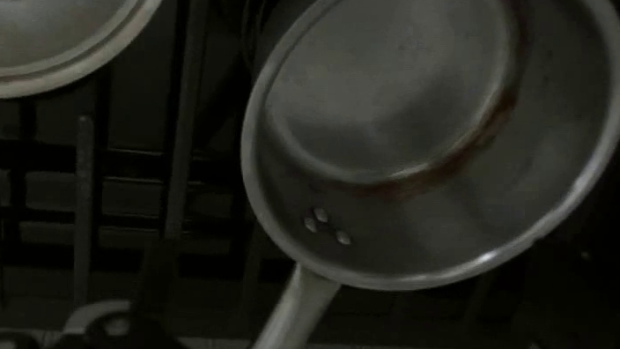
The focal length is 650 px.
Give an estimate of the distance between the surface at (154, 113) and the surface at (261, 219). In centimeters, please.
~10.1 cm

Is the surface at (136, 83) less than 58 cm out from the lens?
yes

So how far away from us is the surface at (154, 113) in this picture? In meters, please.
~0.334 m

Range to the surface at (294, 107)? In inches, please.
~13.1 in

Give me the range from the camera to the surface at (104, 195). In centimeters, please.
~35.7 cm

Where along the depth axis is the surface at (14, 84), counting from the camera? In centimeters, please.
~28.8 cm

